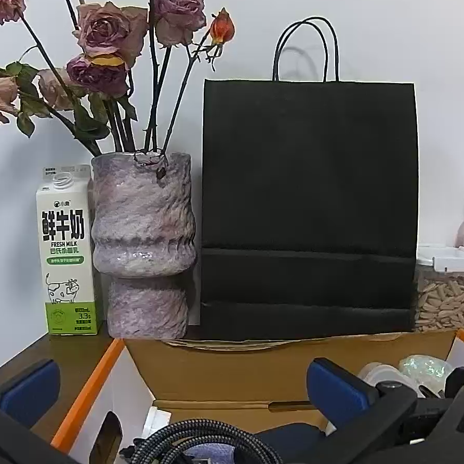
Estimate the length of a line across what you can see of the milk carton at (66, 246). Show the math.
Physical span ≈ 23.3 cm
Endpoints: (62, 166), (71, 334)
Span in pixels = √((71 − 62)² + (334 − 166)²) = 168 px
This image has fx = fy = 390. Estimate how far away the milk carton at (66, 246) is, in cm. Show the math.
Depth = focal length × physical span / span in pixels = 390 × 23.3 / 168 = 54.1 cm
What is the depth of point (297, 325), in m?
0.44
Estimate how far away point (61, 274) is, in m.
0.51
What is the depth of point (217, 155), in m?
0.43
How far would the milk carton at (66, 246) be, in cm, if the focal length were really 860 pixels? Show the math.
Depth = focal length × physical span / span in pixels = 860 × 23.3 / 168 = 119.3 cm
